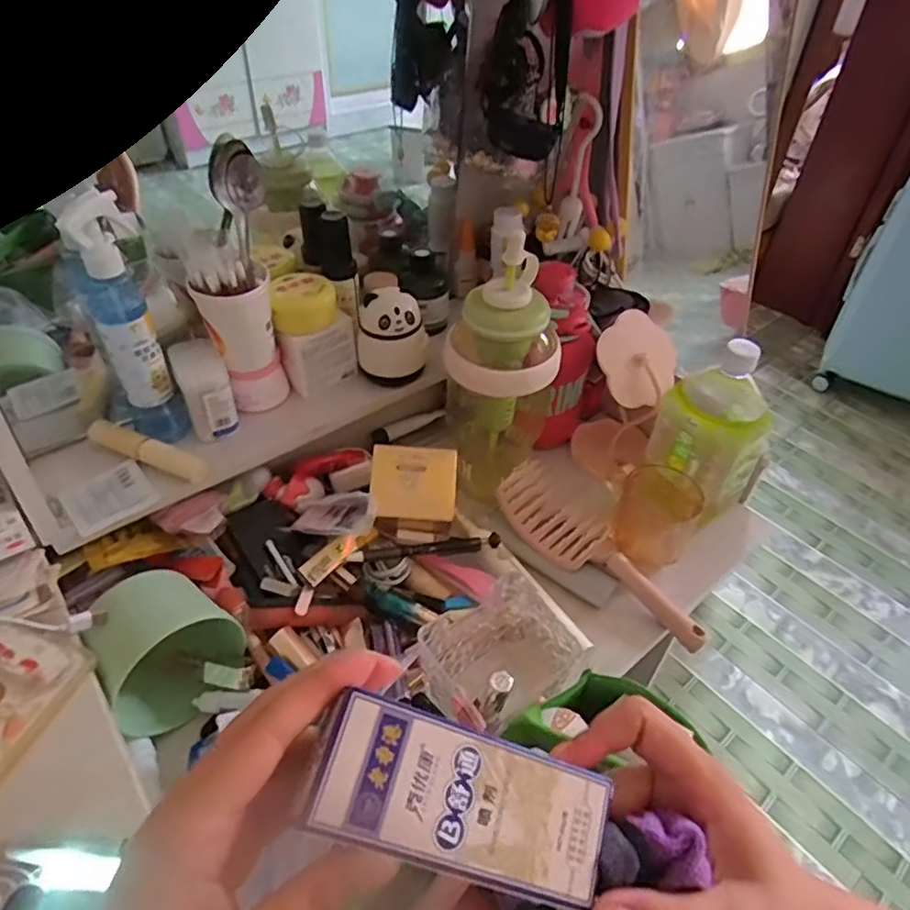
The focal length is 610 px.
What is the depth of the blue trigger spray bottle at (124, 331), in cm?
52.8
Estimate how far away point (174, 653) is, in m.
0.450
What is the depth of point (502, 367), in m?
0.551
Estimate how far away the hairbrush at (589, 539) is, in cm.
59.9
